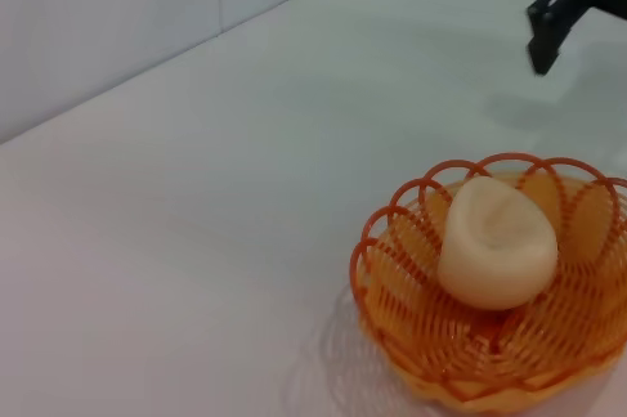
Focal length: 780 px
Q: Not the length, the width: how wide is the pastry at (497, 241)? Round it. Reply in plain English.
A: About 5 cm.
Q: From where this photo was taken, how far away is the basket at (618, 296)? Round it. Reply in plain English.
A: That's 35 cm.
